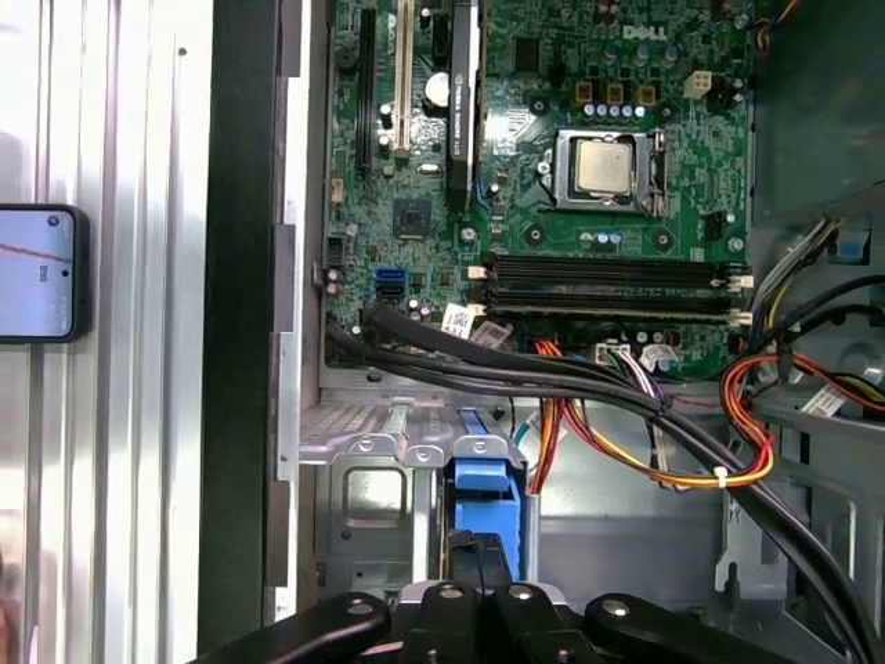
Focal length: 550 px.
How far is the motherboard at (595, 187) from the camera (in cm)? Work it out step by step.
Actual size ≈ 24.5 cm
Endpoints: (328, 186), (749, 189)
Size in the image = √((749 − 328)² + (189 − 186)²) = 421 px
Depth = focal length × actual size ÷ size in the image = 550 × 24.5 ÷ 421 = 32.0 cm
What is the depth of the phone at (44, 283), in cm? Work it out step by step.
Actual size ≈ 7.9 cm
Endpoints: (44, 205), (44, 342)
Size in the image = 342 − 205 = 137 px
Depth = focal length × actual size ÷ size in the image = 550 × 7.9 ÷ 137 = 31.7 cm
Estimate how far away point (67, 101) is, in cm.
32.3
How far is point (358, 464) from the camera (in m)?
0.326
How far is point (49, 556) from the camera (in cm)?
32.4
